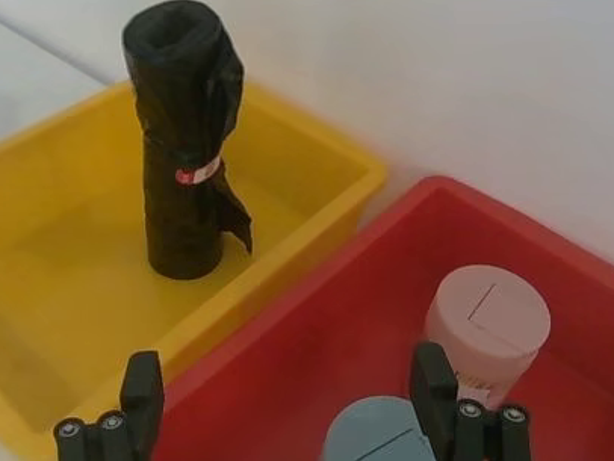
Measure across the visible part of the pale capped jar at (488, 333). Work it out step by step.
Physical size ≈ 4.8 cm
Edges: (435, 293), (530, 364)
Size in pixels = √((530 − 435)² + (364 − 293)²) = 119 px
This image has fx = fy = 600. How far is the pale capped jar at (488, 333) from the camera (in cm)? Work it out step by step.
Distance = focal length × physical size / size in pixels = 600 × 4.8 / 119 = 24.2 cm
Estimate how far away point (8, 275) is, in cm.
35.9
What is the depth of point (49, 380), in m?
0.315
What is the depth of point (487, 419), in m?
0.150
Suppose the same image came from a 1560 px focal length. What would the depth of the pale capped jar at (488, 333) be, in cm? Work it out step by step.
Distance = focal length × physical size / size in pixels = 1560 × 4.8 / 119 = 62.9 cm
